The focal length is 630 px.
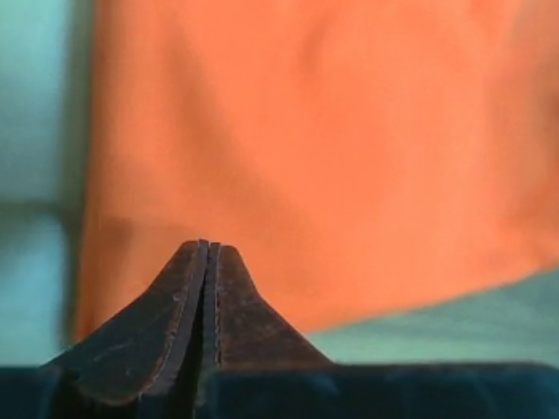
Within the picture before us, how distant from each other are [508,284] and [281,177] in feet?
0.533

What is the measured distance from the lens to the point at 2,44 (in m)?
0.144

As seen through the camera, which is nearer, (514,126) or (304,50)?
(304,50)

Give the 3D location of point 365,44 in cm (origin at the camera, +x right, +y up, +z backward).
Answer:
(2.7, 5.3, -20.1)

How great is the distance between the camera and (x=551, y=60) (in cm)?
27.0

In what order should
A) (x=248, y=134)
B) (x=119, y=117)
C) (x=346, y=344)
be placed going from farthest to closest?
(x=346, y=344)
(x=248, y=134)
(x=119, y=117)

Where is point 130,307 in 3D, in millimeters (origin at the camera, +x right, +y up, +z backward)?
(-24, -16, -101)

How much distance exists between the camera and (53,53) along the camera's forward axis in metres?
0.152

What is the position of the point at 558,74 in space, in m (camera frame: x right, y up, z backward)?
(0.119, 0.058, -0.276)

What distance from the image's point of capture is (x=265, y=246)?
0.199m

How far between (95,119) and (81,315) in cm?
5.3

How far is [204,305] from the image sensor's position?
103 millimetres

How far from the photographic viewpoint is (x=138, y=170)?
0.164 metres

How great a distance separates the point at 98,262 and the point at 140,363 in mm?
92

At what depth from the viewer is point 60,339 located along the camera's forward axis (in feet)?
0.567

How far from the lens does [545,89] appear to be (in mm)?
273

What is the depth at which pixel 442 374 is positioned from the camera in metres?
0.035

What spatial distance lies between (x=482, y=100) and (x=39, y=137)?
16.9cm

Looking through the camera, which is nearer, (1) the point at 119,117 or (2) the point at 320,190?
(1) the point at 119,117

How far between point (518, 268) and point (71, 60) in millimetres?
225

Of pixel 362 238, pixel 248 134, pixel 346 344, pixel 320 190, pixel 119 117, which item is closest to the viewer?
pixel 119 117

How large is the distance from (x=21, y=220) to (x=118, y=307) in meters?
0.035

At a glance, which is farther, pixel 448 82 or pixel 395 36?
pixel 448 82
